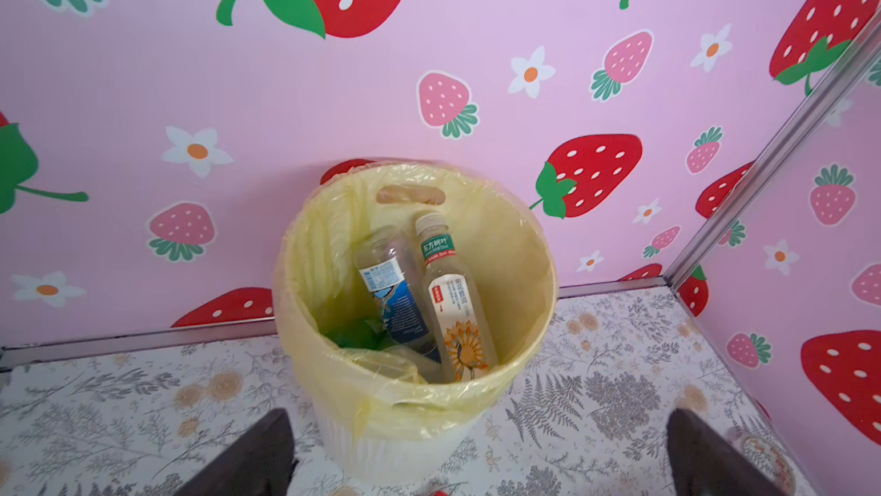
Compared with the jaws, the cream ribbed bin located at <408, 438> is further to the left in the image.
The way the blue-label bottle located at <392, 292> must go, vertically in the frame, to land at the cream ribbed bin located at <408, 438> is down.
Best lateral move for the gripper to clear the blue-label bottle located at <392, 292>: right.
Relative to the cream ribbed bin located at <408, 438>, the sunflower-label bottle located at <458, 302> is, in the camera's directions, 3.2 cm to the right, 7.4 cm up and 13.1 cm forward.
